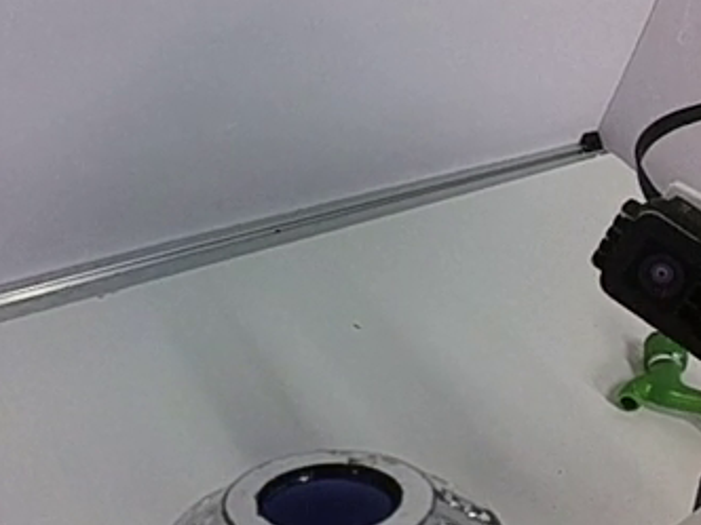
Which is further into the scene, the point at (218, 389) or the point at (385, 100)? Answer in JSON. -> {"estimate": "point at (385, 100)"}
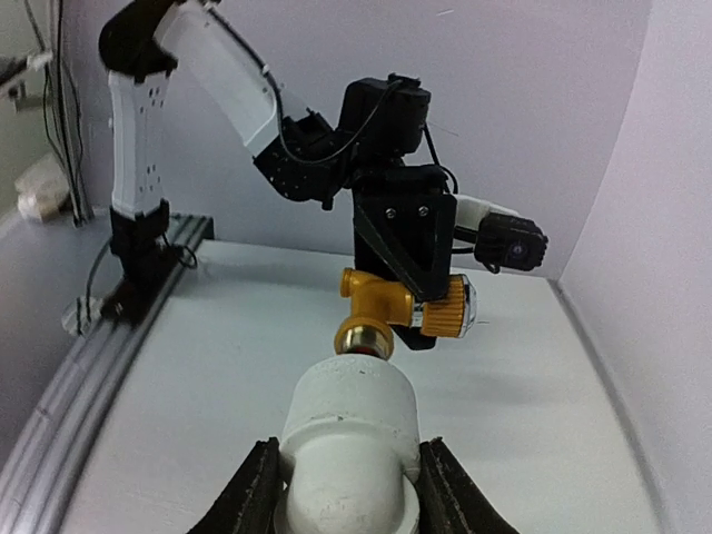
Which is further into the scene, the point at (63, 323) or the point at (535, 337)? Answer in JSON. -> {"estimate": "point at (535, 337)"}
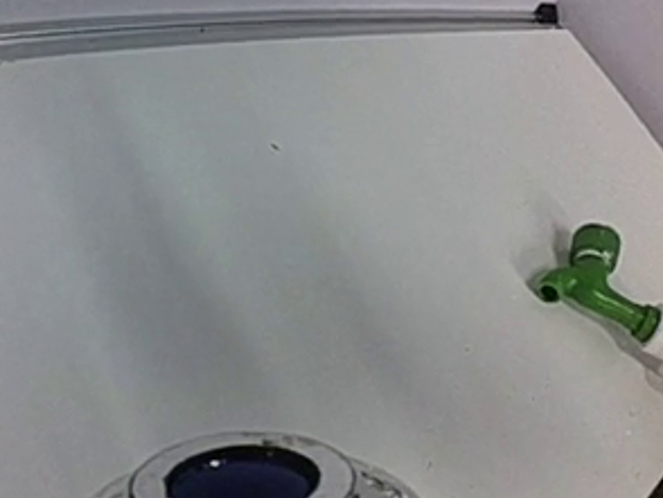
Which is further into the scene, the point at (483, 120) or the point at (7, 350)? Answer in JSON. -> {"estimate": "point at (483, 120)"}
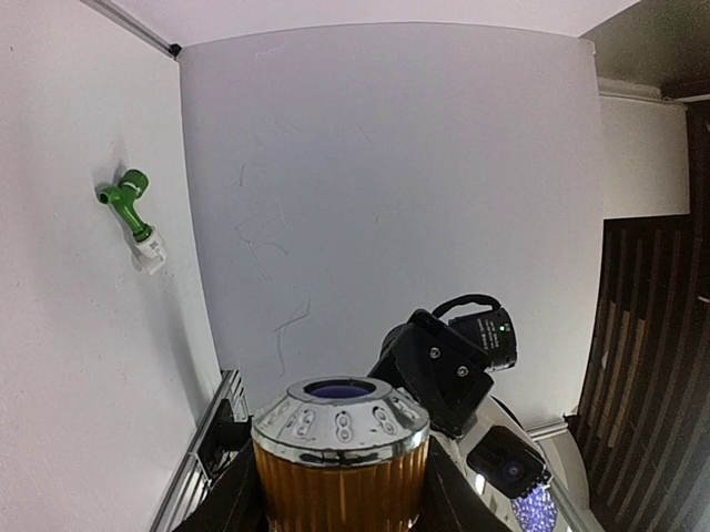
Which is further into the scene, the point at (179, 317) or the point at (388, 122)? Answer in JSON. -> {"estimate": "point at (388, 122)"}
